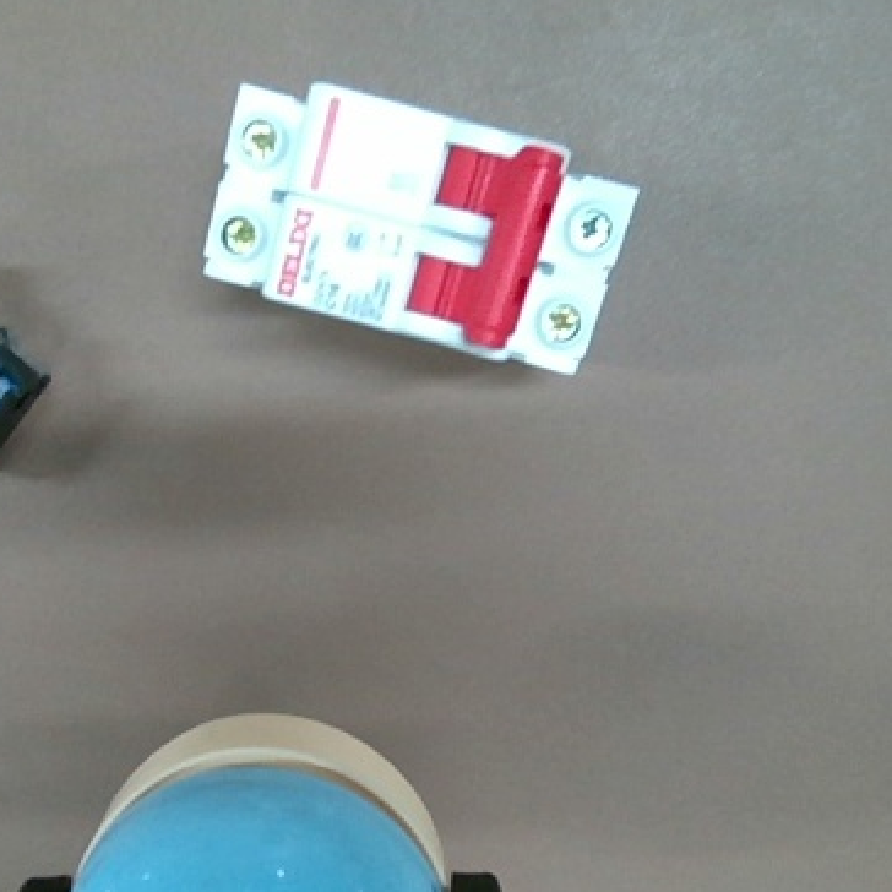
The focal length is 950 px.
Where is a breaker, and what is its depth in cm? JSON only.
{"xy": [373, 211], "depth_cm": 15.7}
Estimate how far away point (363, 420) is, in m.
0.232
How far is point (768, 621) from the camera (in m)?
0.237
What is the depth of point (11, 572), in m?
0.253
